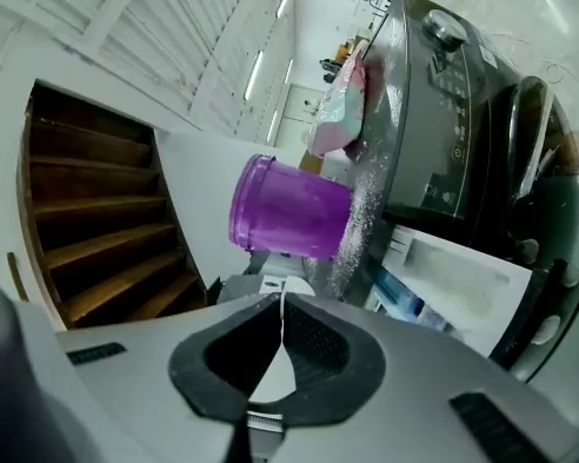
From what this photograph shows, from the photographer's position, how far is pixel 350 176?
289mm

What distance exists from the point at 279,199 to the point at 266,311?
0.17 metres

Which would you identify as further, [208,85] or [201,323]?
[208,85]

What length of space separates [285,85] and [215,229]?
4.95 meters

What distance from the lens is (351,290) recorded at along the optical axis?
0.20m

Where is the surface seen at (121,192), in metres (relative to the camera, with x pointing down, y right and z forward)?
(-0.267, -1.330, 1.060)

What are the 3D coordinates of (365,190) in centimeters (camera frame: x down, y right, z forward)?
(-5.2, 9.8, 21.4)

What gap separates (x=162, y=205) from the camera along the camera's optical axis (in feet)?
4.76

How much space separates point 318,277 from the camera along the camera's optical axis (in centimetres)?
34.4

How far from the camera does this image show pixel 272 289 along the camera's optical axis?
610 mm

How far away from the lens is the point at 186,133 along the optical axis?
4.818ft

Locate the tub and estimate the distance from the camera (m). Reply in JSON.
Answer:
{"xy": [288, 209], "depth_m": 0.248}

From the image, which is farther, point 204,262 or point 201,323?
point 204,262

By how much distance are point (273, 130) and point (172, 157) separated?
12.453ft

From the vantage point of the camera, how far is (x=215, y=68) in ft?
6.10

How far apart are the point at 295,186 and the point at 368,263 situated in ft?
0.46

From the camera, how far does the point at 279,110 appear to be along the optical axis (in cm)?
432.9

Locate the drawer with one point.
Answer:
(457,278)

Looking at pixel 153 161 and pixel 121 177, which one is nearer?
pixel 121 177
